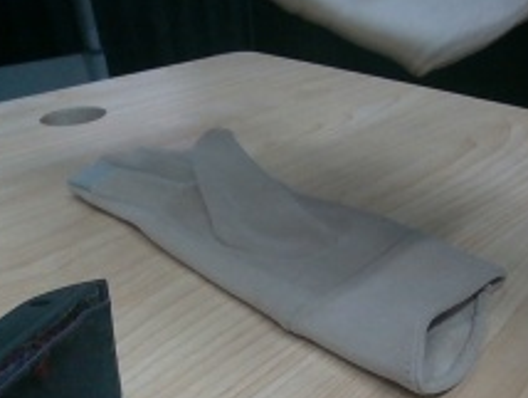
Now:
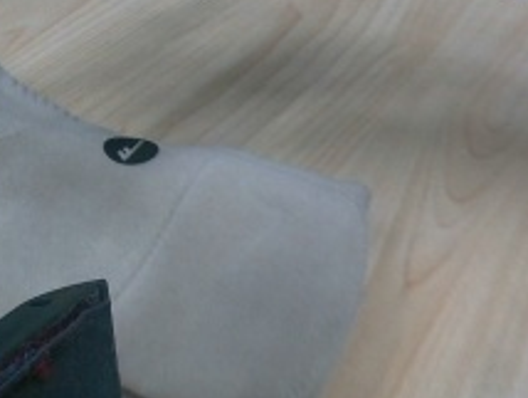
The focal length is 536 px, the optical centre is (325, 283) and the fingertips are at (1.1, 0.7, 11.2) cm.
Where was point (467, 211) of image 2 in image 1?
out of view
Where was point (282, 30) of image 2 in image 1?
[460, 152]
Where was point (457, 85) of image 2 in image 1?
out of view
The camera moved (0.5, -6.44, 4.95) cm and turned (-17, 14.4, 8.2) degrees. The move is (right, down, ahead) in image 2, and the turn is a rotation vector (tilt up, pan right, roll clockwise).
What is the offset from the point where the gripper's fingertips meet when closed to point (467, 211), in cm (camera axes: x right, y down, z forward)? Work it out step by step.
Match in image 1: out of view, so can't triangulate
Depth ≈ 19.7 cm
Right of the camera = (x − centre x) × depth ÷ focal length = (467 − 325) × 19.7 ÷ 536 = 5.2 cm
Down from the camera = (y − centre y) × depth ÷ focal length = (211 − 283) × 19.7 ÷ 536 = -2.6 cm
From the fingertips = (right, down, depth) − fingertips = (5.2, -2.6, 19.7) − (1.1, 0.7, 11.2) = (4.1, -3.3, 8.5) cm
Is that point where the fingertips would close? no
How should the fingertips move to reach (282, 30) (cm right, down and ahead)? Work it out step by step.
Match in image 1: (460, 152)
Lens distortion: small
With the camera's turn undone = (460, 152) rotated by (17, -14.4, -8.2) degrees = (296, -40)
Parallax in y = -40 − 30 = -70 px
Pixels from centre = -40 − 283 = -323 px
Depth = (focal length × move down − pixels from centre × move ahead) ÷ parallax = (536 × (-6.44) − (-323) × 4.95) ÷ (-70) = (-3451.84 − (-1598.85)) ÷ (-70) = -1852.99 ÷ (-70) = 26.5 cm
Right of the camera = (x − centre x) × depth ÷ focal length = (282 − 325) × 26.5 ÷ 536 = -2.1 cm
Down from the camera = (y − centre y) × depth ÷ focal length = (30 − 283) × 26.5 ÷ 536 = -12.5 cm
From the fingertips = (right, down, depth) − fingertips = (-2.1, -12.5, 26.5) − (1.1, 0.7, 11.2) = (-3.2, -13.2, 15.3) cm
Is that point where the fingertips would close? no
